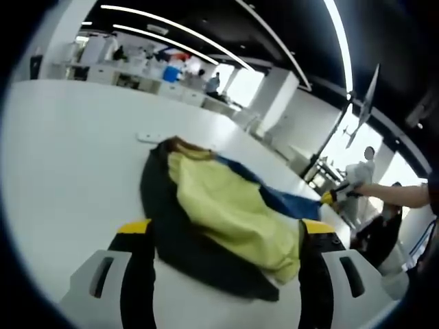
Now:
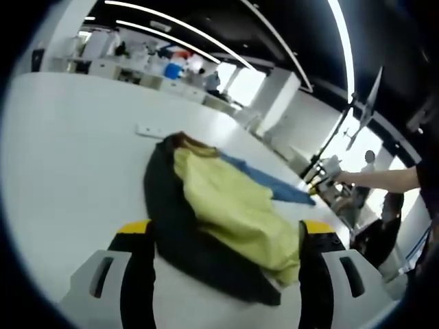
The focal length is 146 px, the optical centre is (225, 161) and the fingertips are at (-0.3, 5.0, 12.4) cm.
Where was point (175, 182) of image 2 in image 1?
[170, 186]
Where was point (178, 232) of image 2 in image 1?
[174, 234]
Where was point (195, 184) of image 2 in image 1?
[188, 187]
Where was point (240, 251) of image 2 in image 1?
[236, 252]
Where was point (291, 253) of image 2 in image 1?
[288, 253]
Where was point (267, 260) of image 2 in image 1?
[263, 259]
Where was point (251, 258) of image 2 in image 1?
[247, 258]
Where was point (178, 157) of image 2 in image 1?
[172, 162]
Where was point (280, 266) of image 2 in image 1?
[277, 265]
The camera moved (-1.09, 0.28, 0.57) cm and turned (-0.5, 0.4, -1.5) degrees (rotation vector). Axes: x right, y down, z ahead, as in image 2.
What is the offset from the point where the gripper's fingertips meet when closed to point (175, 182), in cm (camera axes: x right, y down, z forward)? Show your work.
In image 1: (170, 186)
Lens distortion: small
Corrected for the turn = (170, 186) rotated by (0.5, -0.4, 1.5) degrees = (168, 183)
Shift in x = 168 - 175 = -7 px, too small to triangulate
Estimated depth ~ 21.5 cm
Right of the camera ~ -7.6 cm
Down from the camera ~ 3.3 cm
From the fingertips = (right, down, depth) - fingertips = (-7.6, 3.3, 21.5) - (-0.3, 5.0, 12.4) = (-7.3, -1.7, 9.1) cm
Between the fingers? no
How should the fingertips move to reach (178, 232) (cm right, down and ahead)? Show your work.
In image 1: (174, 234)
Lens distortion: too large to triangulate
Estimated depth ~ 15.2 cm
Right of the camera ~ -5.5 cm
Down from the camera ~ 8.4 cm
From the fingertips = (right, down, depth) - fingertips = (-5.5, 8.4, 15.2) - (-0.3, 5.0, 12.4) = (-5.2, 3.4, 2.8) cm
Between the fingers? no
